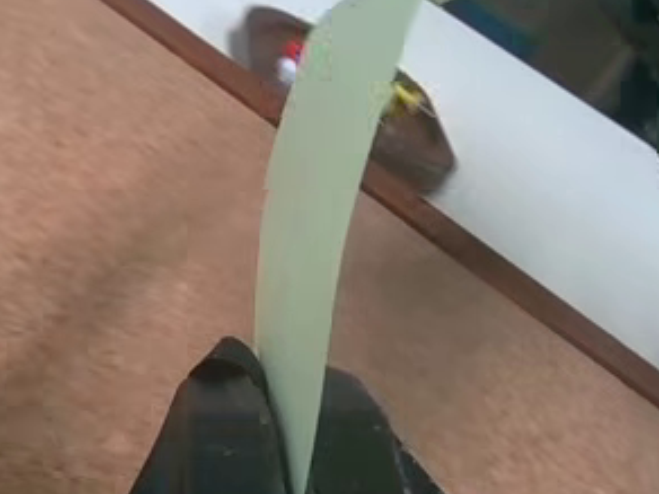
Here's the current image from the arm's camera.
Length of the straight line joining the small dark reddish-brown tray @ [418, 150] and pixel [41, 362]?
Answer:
~21.8 cm
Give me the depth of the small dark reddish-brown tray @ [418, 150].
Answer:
~35.0 cm
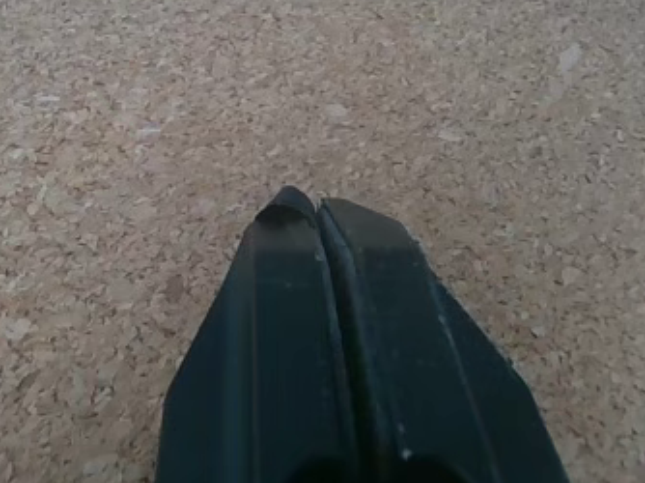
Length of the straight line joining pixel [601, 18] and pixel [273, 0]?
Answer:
~6.4 cm
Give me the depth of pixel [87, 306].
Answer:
~10.2 cm
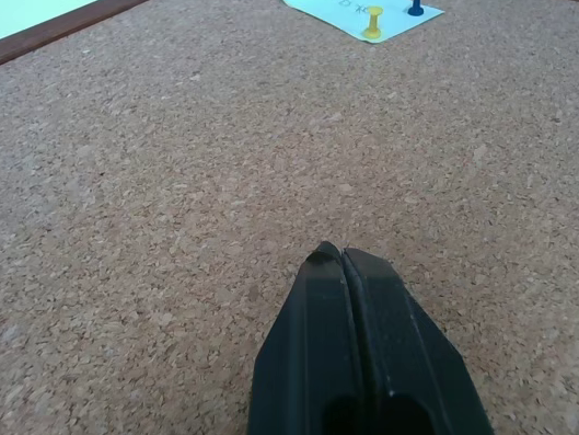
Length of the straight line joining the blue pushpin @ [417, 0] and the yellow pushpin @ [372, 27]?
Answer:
~3.2 cm
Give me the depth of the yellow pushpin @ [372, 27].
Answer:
~19.2 cm
